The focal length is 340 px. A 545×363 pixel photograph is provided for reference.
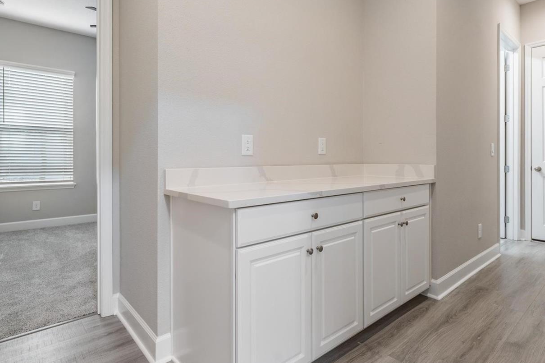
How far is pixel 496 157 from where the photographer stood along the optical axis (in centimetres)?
319

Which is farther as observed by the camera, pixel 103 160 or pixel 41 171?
pixel 41 171

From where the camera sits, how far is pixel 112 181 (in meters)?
2.17

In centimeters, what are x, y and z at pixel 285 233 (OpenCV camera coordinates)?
(5, 21, 139)

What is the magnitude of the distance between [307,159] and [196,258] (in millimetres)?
1073

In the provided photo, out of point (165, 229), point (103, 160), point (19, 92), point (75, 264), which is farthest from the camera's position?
point (19, 92)

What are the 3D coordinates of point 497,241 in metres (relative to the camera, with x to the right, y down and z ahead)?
(2.22, 0.58, 3.25)

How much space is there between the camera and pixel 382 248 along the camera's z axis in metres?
1.89

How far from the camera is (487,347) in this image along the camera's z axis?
1.75 m

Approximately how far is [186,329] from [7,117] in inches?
178

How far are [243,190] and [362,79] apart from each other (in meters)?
1.60

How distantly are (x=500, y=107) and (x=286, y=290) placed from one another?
362 cm

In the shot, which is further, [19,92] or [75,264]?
[19,92]

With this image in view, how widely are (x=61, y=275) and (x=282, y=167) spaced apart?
2155mm

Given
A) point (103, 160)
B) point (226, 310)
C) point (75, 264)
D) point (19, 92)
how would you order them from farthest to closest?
point (19, 92) > point (75, 264) > point (103, 160) > point (226, 310)

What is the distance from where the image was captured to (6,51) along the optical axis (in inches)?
174

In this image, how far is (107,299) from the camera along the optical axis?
86.4 inches

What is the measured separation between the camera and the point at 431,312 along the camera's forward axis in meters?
2.15

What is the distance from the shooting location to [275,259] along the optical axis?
1367 mm

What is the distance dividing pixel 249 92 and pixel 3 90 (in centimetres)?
425

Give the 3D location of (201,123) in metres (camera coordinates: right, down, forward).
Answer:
(-0.37, -0.31, 1.75)

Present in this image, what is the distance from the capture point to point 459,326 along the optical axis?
1970 millimetres

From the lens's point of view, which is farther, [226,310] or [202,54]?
[202,54]
